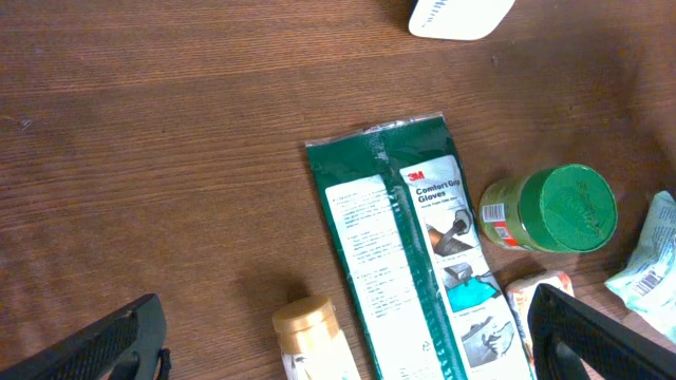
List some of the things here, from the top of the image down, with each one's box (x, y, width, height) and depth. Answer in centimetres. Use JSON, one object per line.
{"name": "green glove package", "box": [306, 114, 224, 266], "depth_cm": 30.2}
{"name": "green tin can", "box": [480, 164, 138, 89], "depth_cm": 25.2}
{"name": "tan cylindrical bottle", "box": [273, 296, 87, 84], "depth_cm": 24.7}

